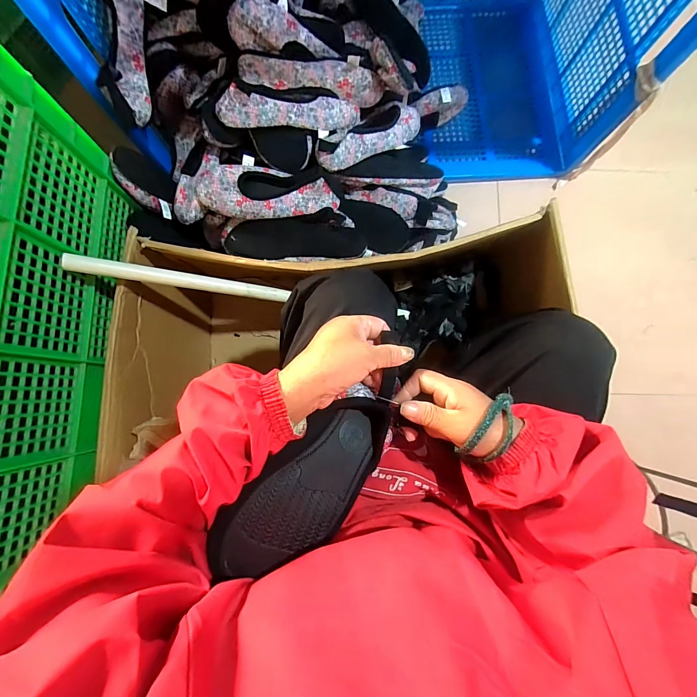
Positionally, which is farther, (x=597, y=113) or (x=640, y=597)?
(x=597, y=113)

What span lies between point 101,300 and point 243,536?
482 millimetres

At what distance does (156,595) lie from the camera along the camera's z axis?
223 millimetres

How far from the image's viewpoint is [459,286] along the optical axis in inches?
29.91

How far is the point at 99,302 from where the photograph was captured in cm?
56.0

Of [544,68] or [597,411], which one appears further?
[544,68]

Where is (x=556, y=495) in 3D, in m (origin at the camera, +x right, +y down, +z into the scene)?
(0.173, 0.123, 0.281)

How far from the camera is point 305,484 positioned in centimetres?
32.4

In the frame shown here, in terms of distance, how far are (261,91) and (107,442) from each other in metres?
0.654

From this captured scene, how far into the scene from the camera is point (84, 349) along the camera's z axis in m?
0.528

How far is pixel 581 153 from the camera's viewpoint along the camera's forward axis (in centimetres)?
84.4

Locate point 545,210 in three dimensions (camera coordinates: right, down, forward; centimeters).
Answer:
(34.1, -23.9, 58.1)

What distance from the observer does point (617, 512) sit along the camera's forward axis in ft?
0.985

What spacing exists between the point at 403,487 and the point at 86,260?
536 mm

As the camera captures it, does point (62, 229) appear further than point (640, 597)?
Yes

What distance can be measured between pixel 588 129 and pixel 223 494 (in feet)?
3.548

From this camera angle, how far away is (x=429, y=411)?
12.76 inches

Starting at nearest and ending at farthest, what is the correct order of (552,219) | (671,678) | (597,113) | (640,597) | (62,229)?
(671,678), (640,597), (62,229), (552,219), (597,113)

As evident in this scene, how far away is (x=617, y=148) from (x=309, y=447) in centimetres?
122.7

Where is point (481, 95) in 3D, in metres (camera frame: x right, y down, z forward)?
(0.371, -0.708, 0.940)

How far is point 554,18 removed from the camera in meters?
0.890

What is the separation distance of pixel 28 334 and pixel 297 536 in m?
0.437

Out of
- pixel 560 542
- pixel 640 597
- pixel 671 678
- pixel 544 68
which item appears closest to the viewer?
pixel 671 678
